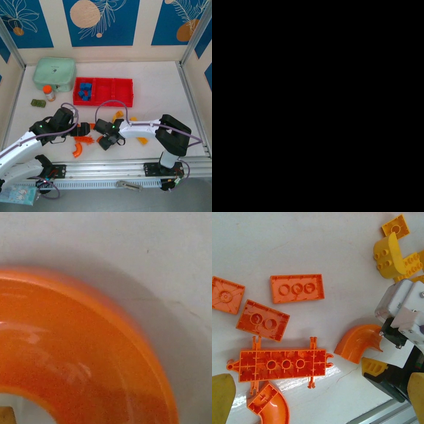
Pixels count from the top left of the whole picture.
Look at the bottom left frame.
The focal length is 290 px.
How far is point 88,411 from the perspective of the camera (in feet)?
0.273

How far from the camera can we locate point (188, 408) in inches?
3.70

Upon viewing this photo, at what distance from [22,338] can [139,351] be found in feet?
0.105

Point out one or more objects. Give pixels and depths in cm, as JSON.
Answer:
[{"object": "curved orange lego", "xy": [64, 363], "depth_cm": 8.0}]

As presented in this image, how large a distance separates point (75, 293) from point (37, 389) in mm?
28

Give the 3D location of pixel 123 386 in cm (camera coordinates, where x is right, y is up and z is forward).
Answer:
(0.5, -1.9, 8.2)

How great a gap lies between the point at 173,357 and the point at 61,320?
0.122 ft

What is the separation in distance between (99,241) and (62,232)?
0.011 metres

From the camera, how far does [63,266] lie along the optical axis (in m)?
0.083

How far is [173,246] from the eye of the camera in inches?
3.19

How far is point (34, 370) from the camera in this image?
0.257ft

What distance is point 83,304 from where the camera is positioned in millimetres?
71

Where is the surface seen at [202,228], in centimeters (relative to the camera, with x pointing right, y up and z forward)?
(2.7, 2.5, 7.9)

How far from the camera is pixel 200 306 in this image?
8.5 cm

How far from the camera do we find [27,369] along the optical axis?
7.8 centimetres
